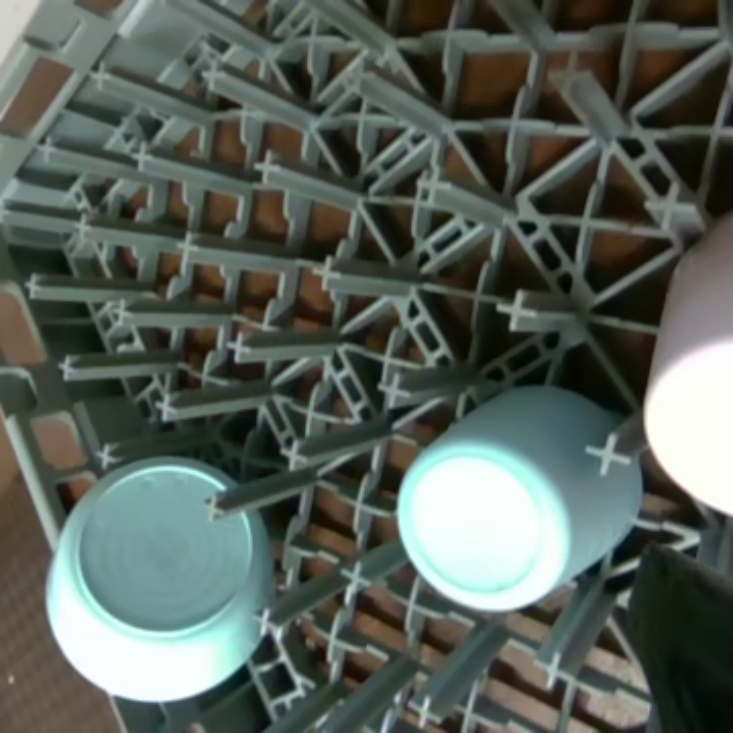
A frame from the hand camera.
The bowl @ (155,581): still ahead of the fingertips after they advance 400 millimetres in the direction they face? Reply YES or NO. NO
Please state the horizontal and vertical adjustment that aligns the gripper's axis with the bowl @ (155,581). 6.5 centimetres left and 14.6 centimetres down
